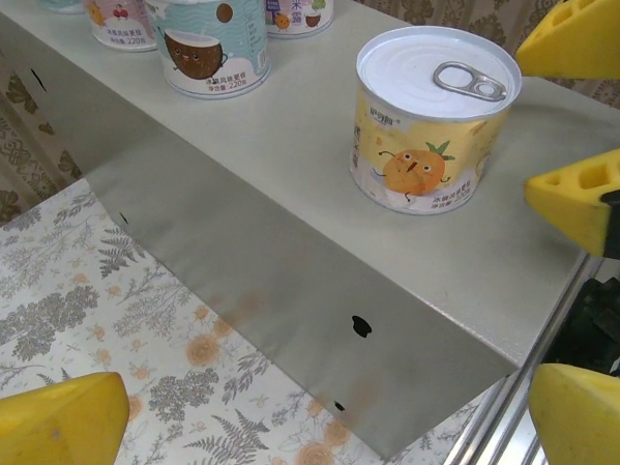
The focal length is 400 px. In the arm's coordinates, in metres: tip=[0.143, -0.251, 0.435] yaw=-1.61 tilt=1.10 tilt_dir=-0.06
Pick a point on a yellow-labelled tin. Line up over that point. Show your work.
Yellow-labelled tin: pixel (439, 87)
Going straight down, the gripper lands: below the image
Error right in the image ≈ 0.053 m
Error up in the image ≈ 0.133 m
Image right, in the arm's axes = (cos(yaw), sin(yaw)) = (cos(-1.61), sin(-1.61)) = (-0.039, -0.999)
Image up, in the arm's axes = (-sin(yaw), cos(yaw)) = (0.999, -0.039)
Move = error right × image right + error up × image up = 0.053 × (-0.039, -0.999) + 0.133 × (0.999, -0.039) = (0.131, -0.058) m
Goal = tip + move = (0.143, -0.251) + (0.131, -0.058) = (0.274, -0.309) m
Distance to move = √(0.131² + (-0.058)²) = 0.143 m
Already lined up (within 0.02 m)? 0.143 ≥ 0.02, so no
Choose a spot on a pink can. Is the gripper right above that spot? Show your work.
Pink can: pixel (117, 12)
Going straight down, the gripper lands: below the image
Error right in the image ≈ -0.138 m
Error up in the image ≈ 0.263 m
Image right, in the arm's axes = (cos(yaw), sin(yaw)) = (cos(-1.61), sin(-1.61)) = (-0.039, -0.999)
Image up, in the arm's axes = (-sin(yaw), cos(yaw)) = (0.999, -0.039)
Move = error right × image right + error up × image up = -0.138 × (-0.039, -0.999) + 0.263 × (0.999, -0.039) = (0.268, 0.128) m
Goal = tip + move = (0.143, -0.251) + (0.268, 0.128) = (0.411, -0.123) m
Distance to move = √(0.268² + 0.128²) = 0.297 m
Lined up (within 0.02 m)? 0.297 ≥ 0.02, so no
